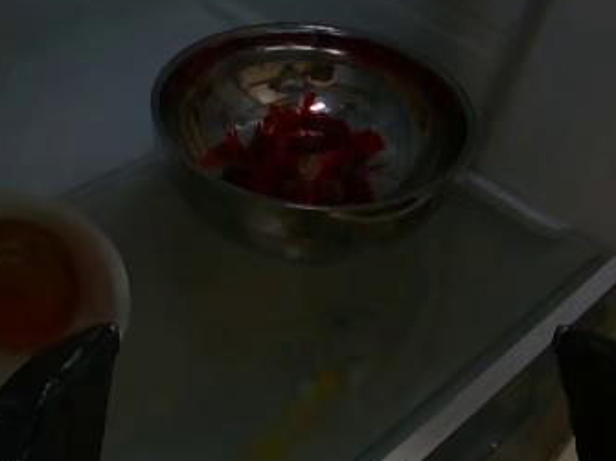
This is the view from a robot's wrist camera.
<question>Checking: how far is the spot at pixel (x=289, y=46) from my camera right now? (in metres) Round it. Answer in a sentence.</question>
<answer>The distance from the camera to the spot at pixel (x=289, y=46) is 0.47 m.</answer>
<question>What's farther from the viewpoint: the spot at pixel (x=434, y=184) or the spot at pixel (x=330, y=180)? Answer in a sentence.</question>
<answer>In this photo, of the spot at pixel (x=434, y=184) and the spot at pixel (x=330, y=180), the more distant one is the spot at pixel (x=330, y=180).</answer>
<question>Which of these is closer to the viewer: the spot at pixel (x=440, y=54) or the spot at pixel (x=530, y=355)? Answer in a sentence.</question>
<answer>Between the spot at pixel (x=440, y=54) and the spot at pixel (x=530, y=355), the lens is nearest to the spot at pixel (x=530, y=355).</answer>
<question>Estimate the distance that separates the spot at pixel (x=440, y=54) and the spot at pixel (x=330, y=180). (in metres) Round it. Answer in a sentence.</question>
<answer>The estimated distance from the spot at pixel (x=330, y=180) to the spot at pixel (x=440, y=54) is 0.12 m.</answer>
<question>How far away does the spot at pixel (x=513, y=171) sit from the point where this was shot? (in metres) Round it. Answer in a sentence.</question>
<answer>The range from the camera to the spot at pixel (x=513, y=171) is 0.50 m.</answer>
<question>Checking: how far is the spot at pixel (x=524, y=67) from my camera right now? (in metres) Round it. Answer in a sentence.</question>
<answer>The spot at pixel (x=524, y=67) lies at roughly 0.46 m from the camera.</answer>
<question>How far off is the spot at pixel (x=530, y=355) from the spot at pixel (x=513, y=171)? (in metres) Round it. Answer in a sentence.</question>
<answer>Between the spot at pixel (x=513, y=171) and the spot at pixel (x=530, y=355), the distance is 0.13 m.</answer>
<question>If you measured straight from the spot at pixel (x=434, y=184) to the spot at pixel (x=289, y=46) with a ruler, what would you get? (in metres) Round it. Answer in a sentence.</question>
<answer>The segment joining the spot at pixel (x=434, y=184) and the spot at pixel (x=289, y=46) has a length of 0.14 m.</answer>
